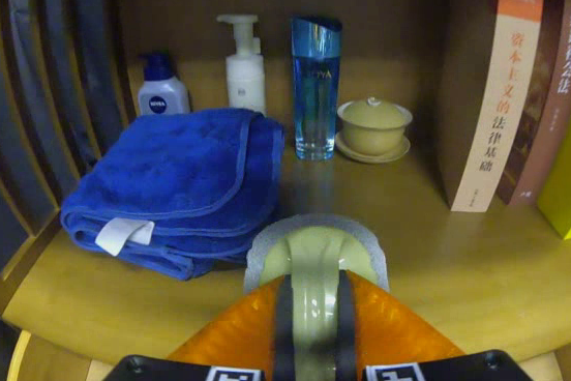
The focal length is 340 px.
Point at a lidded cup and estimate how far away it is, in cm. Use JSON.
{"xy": [374, 127], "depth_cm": 37.2}
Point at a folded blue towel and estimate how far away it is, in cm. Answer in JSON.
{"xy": [182, 187], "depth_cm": 25.5}
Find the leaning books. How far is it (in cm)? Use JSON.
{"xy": [549, 89], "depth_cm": 25.1}
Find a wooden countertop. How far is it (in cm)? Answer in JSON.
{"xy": [486, 275], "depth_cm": 23.8}
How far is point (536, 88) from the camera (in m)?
0.269
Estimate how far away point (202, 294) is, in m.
0.228
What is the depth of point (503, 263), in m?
0.248
